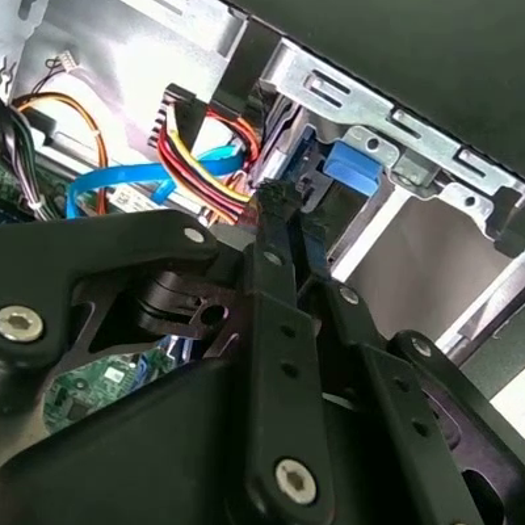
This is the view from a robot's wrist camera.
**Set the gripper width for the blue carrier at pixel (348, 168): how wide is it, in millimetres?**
It measures about 10 millimetres.

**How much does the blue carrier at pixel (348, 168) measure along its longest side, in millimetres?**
18 millimetres.

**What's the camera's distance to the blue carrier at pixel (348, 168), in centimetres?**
The blue carrier at pixel (348, 168) sits about 15.4 centimetres away.

